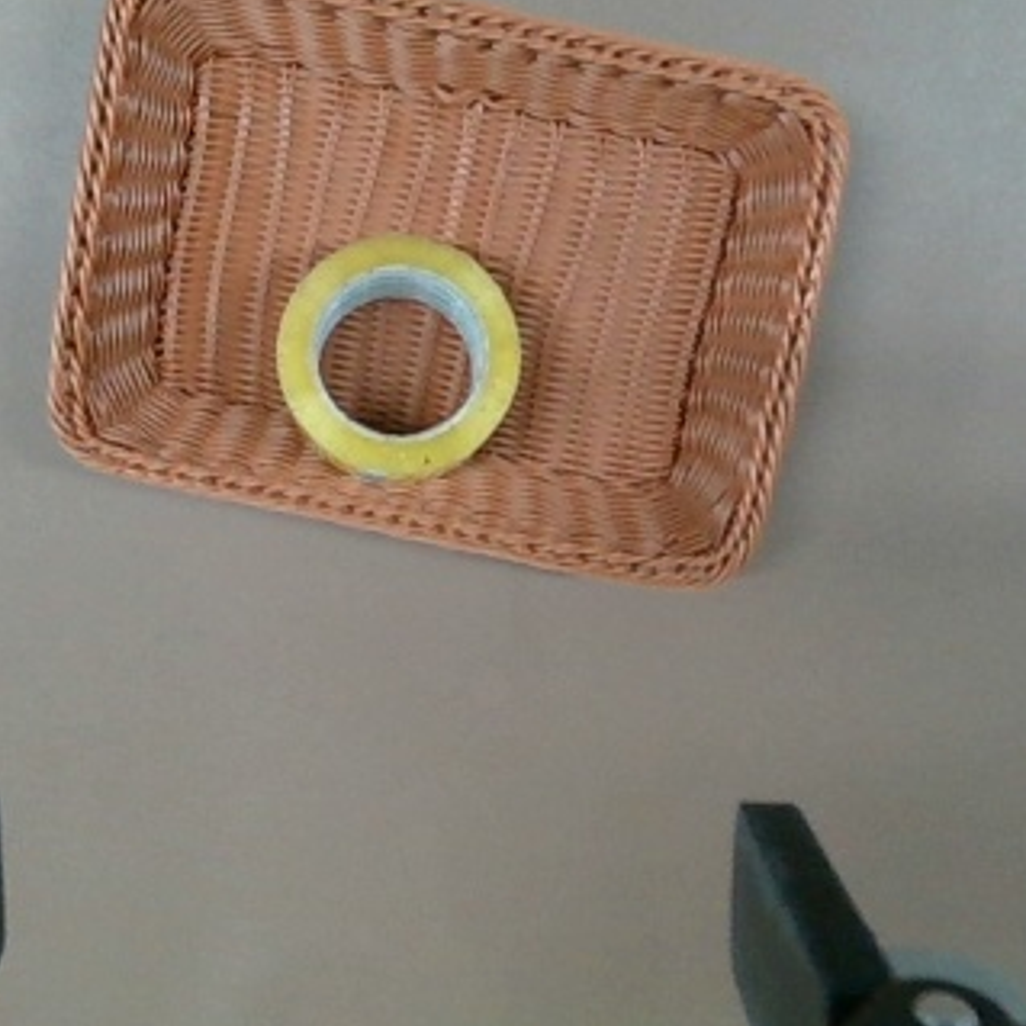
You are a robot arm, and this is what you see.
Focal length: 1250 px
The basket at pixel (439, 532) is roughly 0.222 m across.
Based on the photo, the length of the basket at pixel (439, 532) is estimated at 0.312 m.
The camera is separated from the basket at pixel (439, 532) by 0.538 m.
